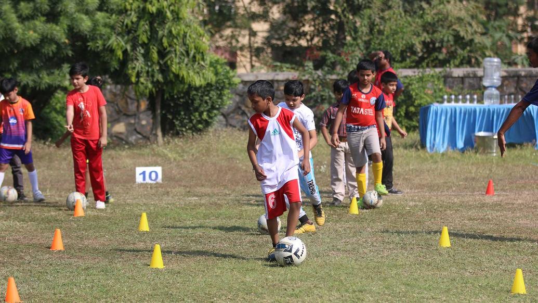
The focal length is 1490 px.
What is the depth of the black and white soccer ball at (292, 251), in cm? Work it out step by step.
Edges: (273, 252), (307, 252)
Real span parallel to the image plane: about 29.4 cm
Span in the image = 307 - 273 = 34 px
Distance = focal length * real span / span in the image = 1490 * 29.4 / 34 = 1288.4 cm
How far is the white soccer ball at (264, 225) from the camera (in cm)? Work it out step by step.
Edges: (257, 224), (281, 224)
Real span parallel to the image plane: about 26.8 cm
Span in the image = 281 - 257 = 24 px
Distance = focal length * real span / span in the image = 1490 * 26.8 / 24 = 1663.8 cm
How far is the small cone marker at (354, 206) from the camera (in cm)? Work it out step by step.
Edges: (354, 196), (353, 214)
Real span parallel to the image plane: about 22.7 cm
Span in the image = sqrt((354 - 353)^2 + (214 - 196)^2) = 18 px
Distance = focal length * real span / span in the image = 1490 * 22.7 / 18 = 1879.1 cm
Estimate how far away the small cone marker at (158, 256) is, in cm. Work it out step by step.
Edges: (158, 243), (156, 268)
Real span parallel to the image plane: about 22.0 cm
Span in the image = sqrt((158 - 156)^2 + (268 - 243)^2) = 25 px
Distance = focal length * real span / span in the image = 1490 * 22.0 / 25 = 1311.2 cm
